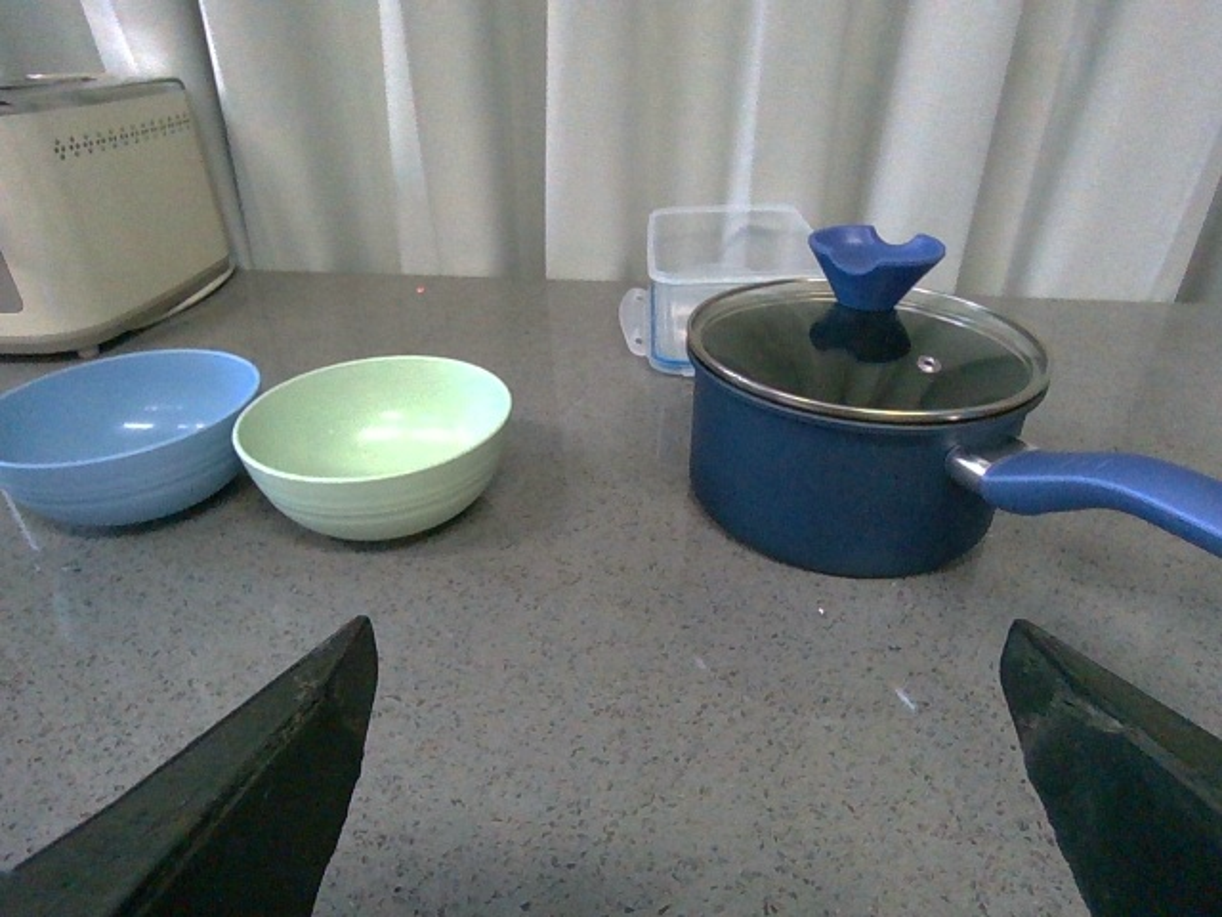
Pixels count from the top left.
For my lab report, what is the width of the green bowl seen at (x=371, y=449)?
12.4 centimeters

Which sits in front relative to the camera, the blue bowl seen at (x=142, y=453) or the green bowl seen at (x=371, y=449)?
the blue bowl

